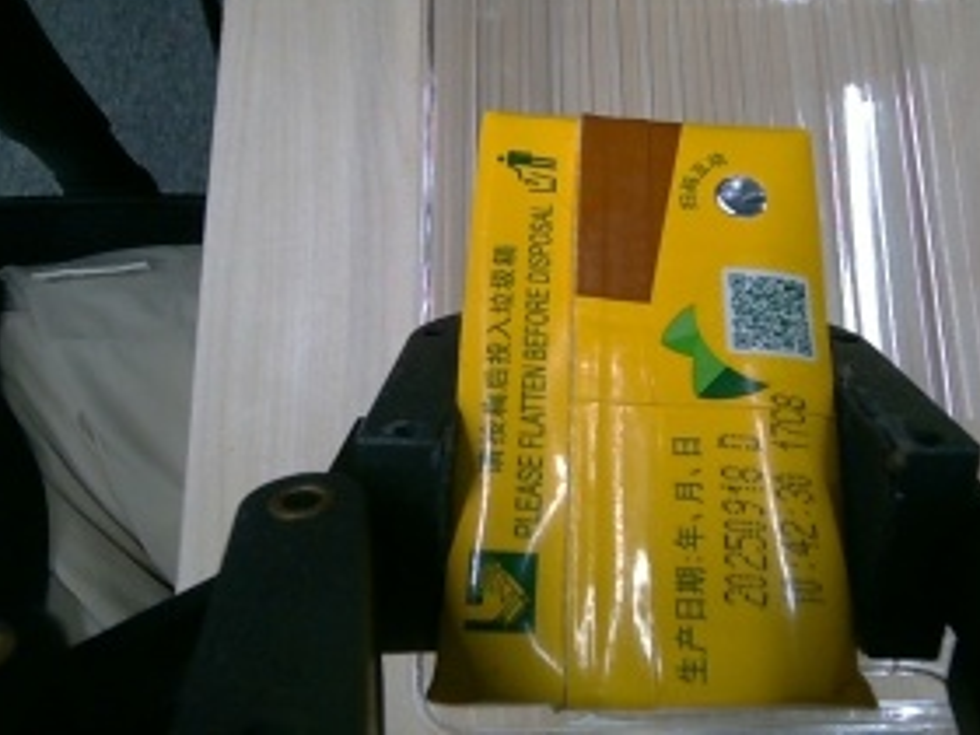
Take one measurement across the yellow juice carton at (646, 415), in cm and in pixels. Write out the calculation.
True size ~ 3.9 cm
Opposite edges: (459, 406), (830, 424)
Size in pixels = sqrt((830 - 459)**2 + (424 - 406)**2) = 371 px
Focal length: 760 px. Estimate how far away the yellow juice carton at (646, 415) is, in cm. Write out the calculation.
Depth = focal length * true size / size in pixels = 760 * 3.9 / 371 = 8.0 cm
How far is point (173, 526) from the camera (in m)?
0.32
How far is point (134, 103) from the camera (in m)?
0.98
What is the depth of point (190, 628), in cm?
6.4
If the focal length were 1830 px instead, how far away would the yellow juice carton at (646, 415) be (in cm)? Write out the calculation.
Depth = focal length * true size / size in pixels = 1830 * 3.9 / 371 = 19.2 cm
